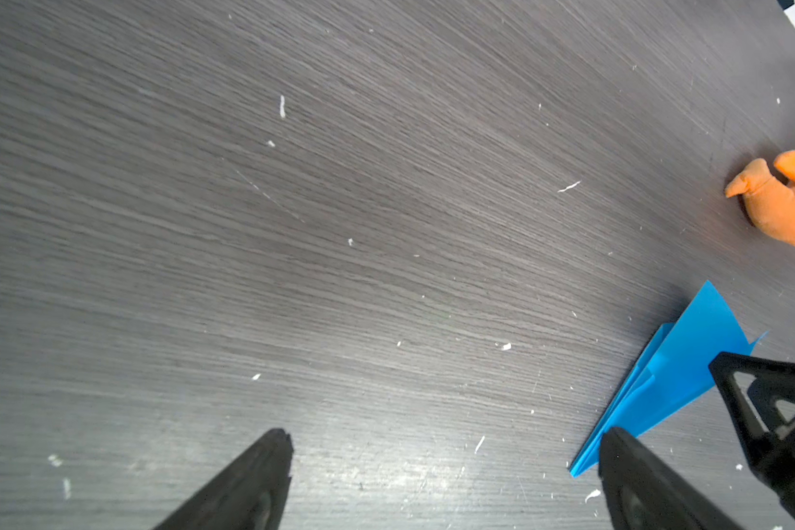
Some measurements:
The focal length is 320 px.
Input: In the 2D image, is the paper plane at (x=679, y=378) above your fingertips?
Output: Yes.
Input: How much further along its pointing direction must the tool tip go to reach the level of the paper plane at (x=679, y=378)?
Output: Around 132 millimeters forward.
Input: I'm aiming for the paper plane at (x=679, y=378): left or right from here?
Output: From what I can see, right.
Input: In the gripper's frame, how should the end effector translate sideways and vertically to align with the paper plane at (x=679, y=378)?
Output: Shift 196 millimeters right and 108 millimeters down.
